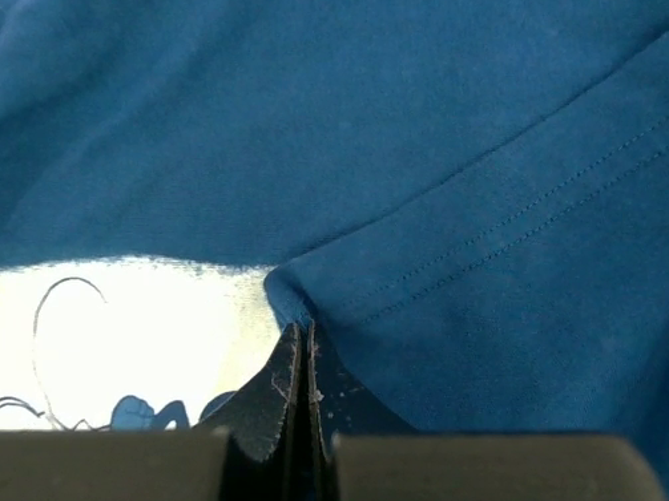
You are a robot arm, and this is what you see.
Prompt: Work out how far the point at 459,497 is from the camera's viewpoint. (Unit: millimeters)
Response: Approximately 32 mm.

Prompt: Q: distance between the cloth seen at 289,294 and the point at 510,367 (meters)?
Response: ~0.065 m

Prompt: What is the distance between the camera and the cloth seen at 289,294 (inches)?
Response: That's 6.1 in.

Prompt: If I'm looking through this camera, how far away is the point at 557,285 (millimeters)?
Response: Looks like 143 mm.

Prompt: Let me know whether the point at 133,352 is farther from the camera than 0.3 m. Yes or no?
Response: no

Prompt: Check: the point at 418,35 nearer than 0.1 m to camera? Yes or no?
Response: no

